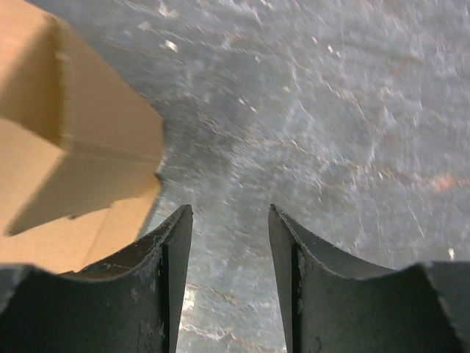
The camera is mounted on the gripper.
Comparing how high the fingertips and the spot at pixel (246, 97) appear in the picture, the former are lower.
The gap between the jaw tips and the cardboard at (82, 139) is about 0.080m.
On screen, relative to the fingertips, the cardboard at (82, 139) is higher.
